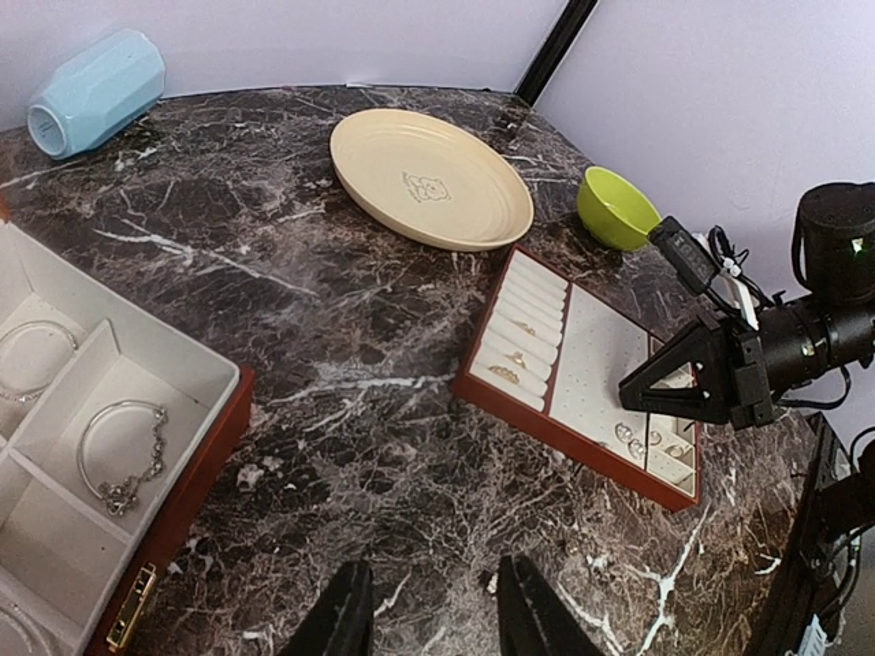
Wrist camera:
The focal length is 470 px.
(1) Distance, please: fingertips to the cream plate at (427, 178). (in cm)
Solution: 39.5 cm
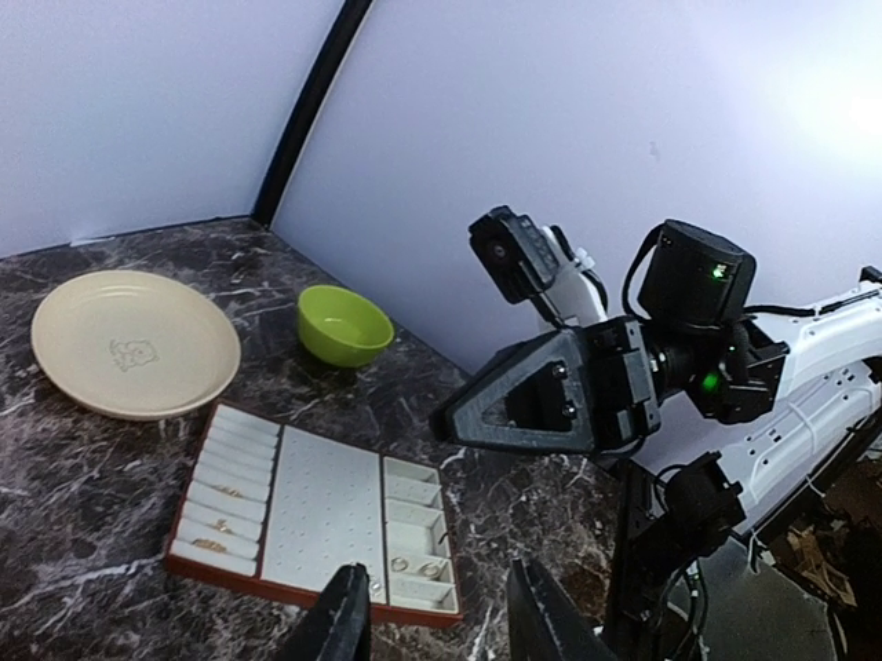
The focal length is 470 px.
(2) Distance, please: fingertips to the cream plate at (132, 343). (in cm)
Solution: 40.4 cm
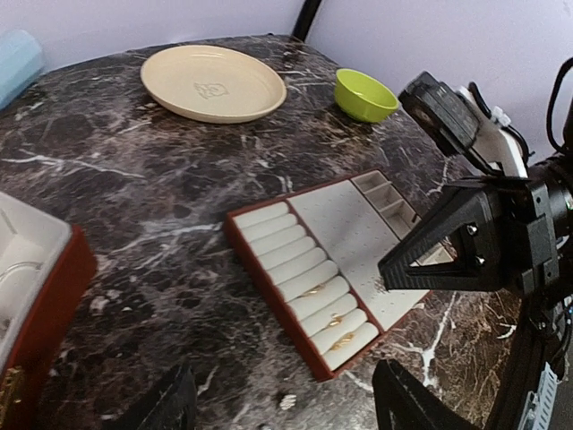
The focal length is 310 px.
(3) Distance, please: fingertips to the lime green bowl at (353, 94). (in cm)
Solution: 41.7 cm
